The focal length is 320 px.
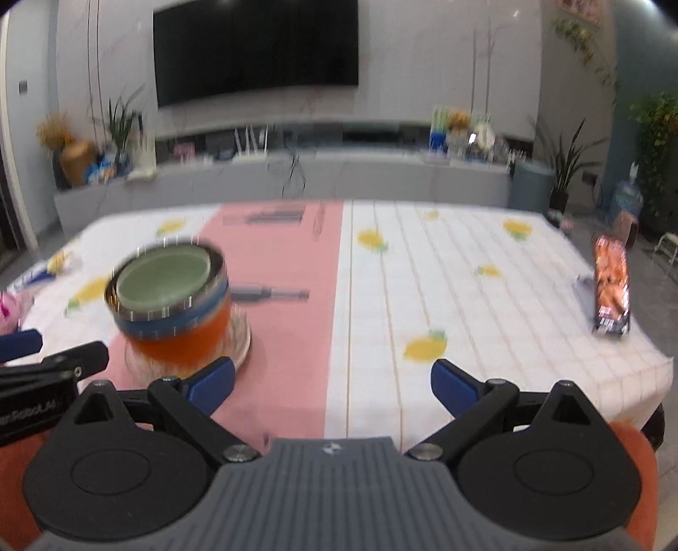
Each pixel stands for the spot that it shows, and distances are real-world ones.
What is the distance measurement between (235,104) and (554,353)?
74.78 inches

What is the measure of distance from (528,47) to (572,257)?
67.92 inches

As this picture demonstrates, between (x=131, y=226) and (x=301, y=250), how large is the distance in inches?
17.76

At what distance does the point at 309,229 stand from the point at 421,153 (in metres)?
1.393

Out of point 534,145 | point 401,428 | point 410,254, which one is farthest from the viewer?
point 534,145

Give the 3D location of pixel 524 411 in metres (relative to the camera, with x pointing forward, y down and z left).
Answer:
(0.079, 0.039, -0.058)

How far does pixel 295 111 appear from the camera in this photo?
161.1cm

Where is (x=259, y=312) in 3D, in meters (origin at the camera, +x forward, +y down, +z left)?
(0.383, 0.032, 0.092)

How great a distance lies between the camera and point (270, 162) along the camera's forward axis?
1535 millimetres

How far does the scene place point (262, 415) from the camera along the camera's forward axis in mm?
260

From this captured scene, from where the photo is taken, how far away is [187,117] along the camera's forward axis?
5.273ft

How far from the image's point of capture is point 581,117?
1.416m

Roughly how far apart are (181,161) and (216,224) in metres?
1.500

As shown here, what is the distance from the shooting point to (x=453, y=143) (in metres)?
1.564

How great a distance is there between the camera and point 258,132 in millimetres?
1644

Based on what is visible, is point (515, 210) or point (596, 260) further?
point (515, 210)

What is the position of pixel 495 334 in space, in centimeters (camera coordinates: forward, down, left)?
(34.1, 5.8, -19.2)

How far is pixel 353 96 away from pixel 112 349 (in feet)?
5.635

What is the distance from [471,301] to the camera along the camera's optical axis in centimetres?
39.5

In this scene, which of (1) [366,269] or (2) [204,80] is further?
(2) [204,80]

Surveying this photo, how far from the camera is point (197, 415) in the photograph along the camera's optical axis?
0.228 ft

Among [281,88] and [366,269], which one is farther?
[281,88]

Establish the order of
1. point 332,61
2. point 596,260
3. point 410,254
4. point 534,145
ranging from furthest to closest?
point 534,145, point 332,61, point 410,254, point 596,260
